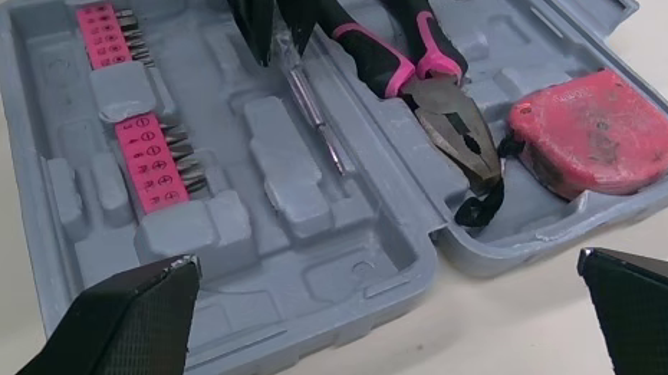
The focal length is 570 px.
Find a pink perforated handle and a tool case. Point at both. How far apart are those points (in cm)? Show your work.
Pink perforated handle: at (155, 178), depth ≈ 19.5 cm
Tool case: at (312, 252), depth ≈ 19.1 cm
Difference across the image ≈ 6.0 cm
Depth difference = 19.5 − 19.1 = 0.4 cm
Total distance = √(difference across the image² + depth difference²) = √(6.0² + 0.4²) = 6.0 cm
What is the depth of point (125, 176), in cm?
20.4
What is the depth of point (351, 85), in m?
0.231
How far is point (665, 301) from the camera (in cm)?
7.7
